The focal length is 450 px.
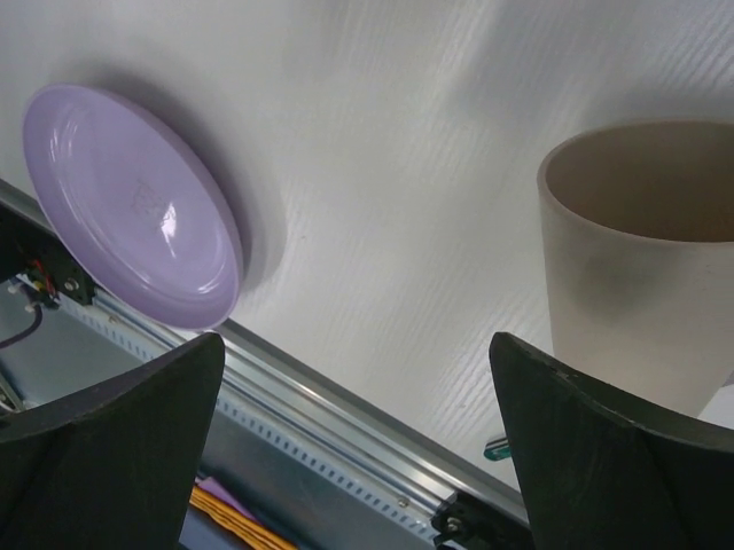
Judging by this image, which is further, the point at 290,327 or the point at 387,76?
the point at 290,327

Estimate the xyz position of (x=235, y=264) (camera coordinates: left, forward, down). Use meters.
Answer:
(0.089, 0.306, -0.010)

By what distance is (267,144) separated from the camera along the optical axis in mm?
268

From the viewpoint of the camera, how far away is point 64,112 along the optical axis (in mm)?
311

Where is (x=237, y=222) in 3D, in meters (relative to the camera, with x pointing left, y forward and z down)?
(0.091, 0.318, -0.040)

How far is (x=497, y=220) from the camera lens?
0.23 meters

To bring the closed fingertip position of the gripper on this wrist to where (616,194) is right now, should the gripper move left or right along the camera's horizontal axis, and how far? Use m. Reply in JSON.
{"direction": "right", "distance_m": 0.103}

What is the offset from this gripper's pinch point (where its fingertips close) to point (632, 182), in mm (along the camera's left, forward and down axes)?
(-109, 27, -58)

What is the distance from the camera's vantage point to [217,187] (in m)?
0.29

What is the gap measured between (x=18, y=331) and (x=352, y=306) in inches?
22.78

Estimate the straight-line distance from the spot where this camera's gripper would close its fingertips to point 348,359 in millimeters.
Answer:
208

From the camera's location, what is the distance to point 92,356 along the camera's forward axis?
56.5cm

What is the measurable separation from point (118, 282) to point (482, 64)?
34.9 centimetres

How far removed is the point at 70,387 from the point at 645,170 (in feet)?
2.53

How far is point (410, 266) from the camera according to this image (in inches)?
10.81

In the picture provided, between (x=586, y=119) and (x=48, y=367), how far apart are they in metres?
0.76

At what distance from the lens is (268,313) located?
1.189 ft

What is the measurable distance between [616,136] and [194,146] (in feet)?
0.80

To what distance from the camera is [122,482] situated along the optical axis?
0.287ft

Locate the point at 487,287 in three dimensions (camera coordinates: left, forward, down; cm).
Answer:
(-7.0, 25.9, 0.5)

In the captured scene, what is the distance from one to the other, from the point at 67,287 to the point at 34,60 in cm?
23.3

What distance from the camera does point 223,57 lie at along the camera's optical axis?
247 millimetres

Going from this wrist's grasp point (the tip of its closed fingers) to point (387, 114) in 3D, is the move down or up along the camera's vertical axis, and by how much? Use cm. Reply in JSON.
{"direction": "up", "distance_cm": 10.3}

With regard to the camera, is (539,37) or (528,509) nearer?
(528,509)

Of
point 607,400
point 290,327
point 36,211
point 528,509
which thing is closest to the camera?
point 607,400

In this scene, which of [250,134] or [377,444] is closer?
[250,134]

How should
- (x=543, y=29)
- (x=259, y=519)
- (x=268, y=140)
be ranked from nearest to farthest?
(x=543, y=29)
(x=268, y=140)
(x=259, y=519)
